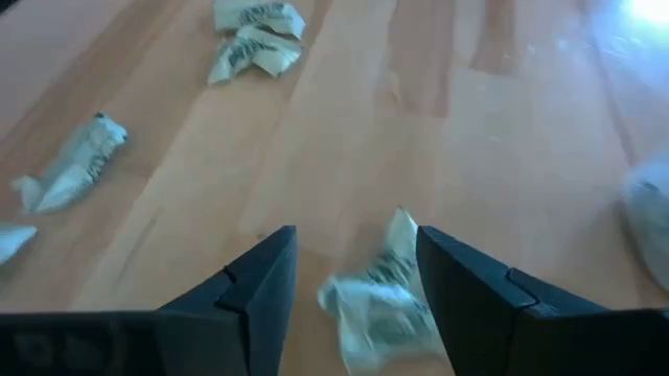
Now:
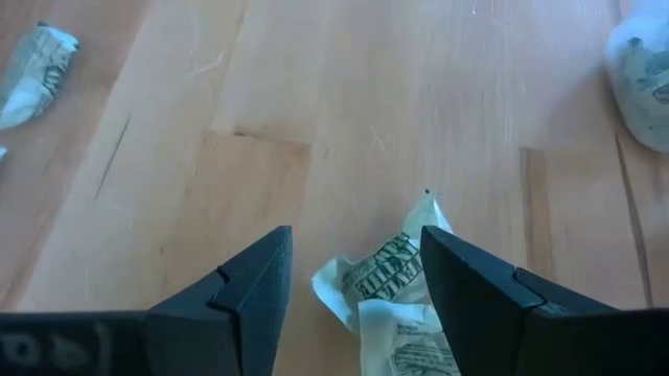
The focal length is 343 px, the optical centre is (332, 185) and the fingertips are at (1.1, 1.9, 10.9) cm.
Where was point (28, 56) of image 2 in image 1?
[81, 145]
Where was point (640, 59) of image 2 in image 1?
[660, 207]
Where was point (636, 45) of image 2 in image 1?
[655, 192]
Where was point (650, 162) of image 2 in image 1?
out of view
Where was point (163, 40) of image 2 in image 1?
[205, 137]
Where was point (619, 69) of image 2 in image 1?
[639, 213]
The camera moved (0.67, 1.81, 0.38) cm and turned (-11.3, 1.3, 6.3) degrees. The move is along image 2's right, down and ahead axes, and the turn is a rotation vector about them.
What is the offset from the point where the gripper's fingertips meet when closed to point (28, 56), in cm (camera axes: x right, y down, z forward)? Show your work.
Same point in image 1: (81, 145)
Lens distortion: small
Without the rotation = (81, 145) rotated by (11.3, -1.3, -6.3) degrees = (53, 103)
Parallax in y = 103 - 56 = 47 px
Pixels from centre = 103 - 185 = -82 px
Depth = (focal length * move down - pixels from centre * move ahead) / parallax = (343 * 1.81 - (-82) * 0.38) / 47 = (620.83 - (-31.16)) / 47 = 651.99 / 47 = 13.9 cm
Right of the camera ~ -12.5 cm
Down from the camera ~ -5.3 cm
Offset = (right, down, depth) - fingertips = (-12.5, -5.3, 13.9) - (1.1, 1.9, 10.9) = (-13.6, -7.2, 3.0) cm
Would closing now pinch that exact spot? no
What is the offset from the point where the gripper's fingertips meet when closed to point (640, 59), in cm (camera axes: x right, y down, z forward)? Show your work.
Same point in image 1: (660, 207)
Lens distortion: small
Without the rotation = (660, 207) rotated by (11.3, -1.3, -6.3) degrees = (648, 104)
Parallax in y = 104 - 59 = 45 px
Pixels from centre = 104 - 185 = -81 px
Depth = (focal length * move down - pixels from centre * move ahead) / parallax = (343 * 1.81 - (-81) * 0.38) / 45 = (620.83 - (-30.78)) / 45 = 651.61 / 45 = 14.5 cm
Right of the camera ~ 13.2 cm
Down from the camera ~ -5.4 cm
Offset = (right, down, depth) - fingertips = (13.2, -5.4, 14.5) - (1.1, 1.9, 10.9) = (12.1, -7.3, 3.6) cm
Would closing now pinch that exact spot? no
